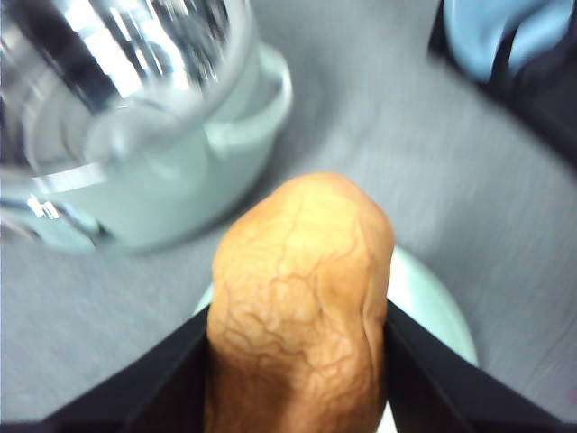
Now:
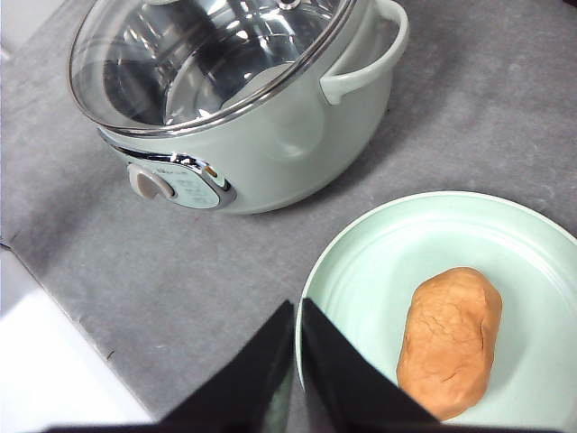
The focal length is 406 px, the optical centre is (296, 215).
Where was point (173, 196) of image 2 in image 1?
[36, 238]
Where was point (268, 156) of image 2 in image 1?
[148, 201]
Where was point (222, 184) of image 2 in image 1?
[95, 227]
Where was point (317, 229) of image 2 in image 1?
[202, 263]
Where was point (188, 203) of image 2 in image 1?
[54, 243]
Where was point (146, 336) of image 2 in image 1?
[7, 386]
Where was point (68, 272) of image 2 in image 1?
out of view
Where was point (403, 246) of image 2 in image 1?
hidden
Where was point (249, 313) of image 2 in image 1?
[127, 355]
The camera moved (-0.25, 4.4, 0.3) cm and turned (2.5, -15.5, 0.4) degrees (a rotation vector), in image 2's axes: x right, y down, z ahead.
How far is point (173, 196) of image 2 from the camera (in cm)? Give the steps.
In image 1: (36, 238)
Lens distortion: small
Without the rotation = (36, 238) rotated by (-2.5, 15.5, -0.4) degrees = (170, 253)
Disparity in y = 253 − 196 = 57 px
Pixels from centre = 253 − 215 = 38 px
Depth = (focal length × move down − pixels from centre × move ahead) ÷ disparity = (406 × 4.4 − 38 × 0.3) ÷ 57 = (1786.4 − 11.4) ÷ 57 = 1775 ÷ 57 = 31.1 cm
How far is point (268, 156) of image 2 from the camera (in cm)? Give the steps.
In image 1: (148, 201)
Lens distortion: small
Without the rotation = (148, 201) rotated by (-2.5, 15.5, -0.4) degrees = (264, 220)
Disparity in y = 220 − 156 = 64 px
Pixels from centre = 220 − 215 = 5 px
Depth = (focal length × move down − pixels from centre × move ahead) ÷ disparity = (406 × 4.4 − 5 × 0.3) ÷ 64 = (1786.4 − 1.5) ÷ 64 = 1784.9 ÷ 64 = 27.9 cm
